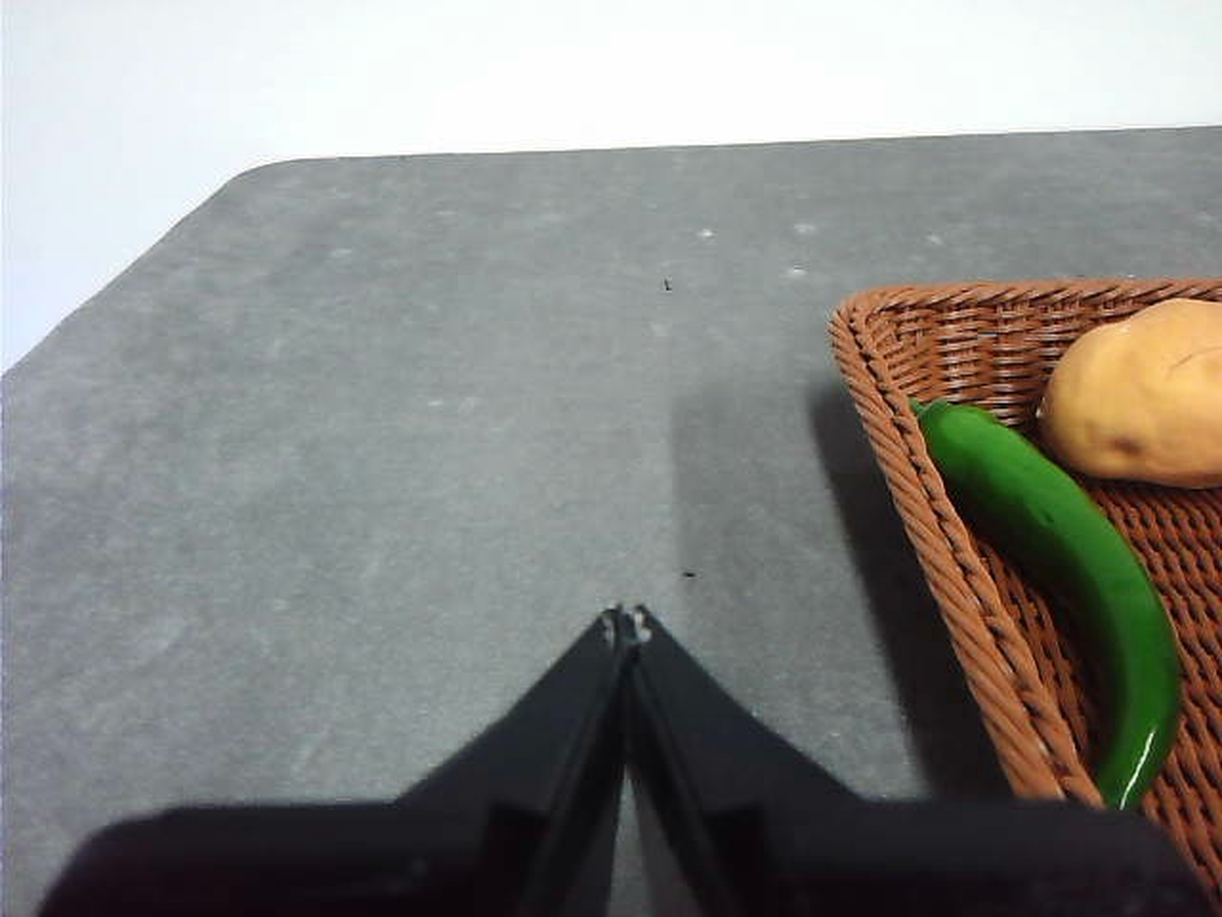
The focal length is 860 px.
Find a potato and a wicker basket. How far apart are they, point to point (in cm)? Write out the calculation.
Potato: at (1146, 392), depth ≈ 28.2 cm
Wicker basket: at (917, 459), depth ≈ 25.5 cm
Gap across the image ≈ 8.6 cm
Depth gap = 28.2 − 25.5 = 2.7 cm
Straight-line distance = √(gap across the image² + depth gap²) = √(8.6² + 2.7²) = 9.0 cm
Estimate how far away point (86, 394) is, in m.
0.42
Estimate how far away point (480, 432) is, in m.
0.38
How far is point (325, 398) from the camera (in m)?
0.41
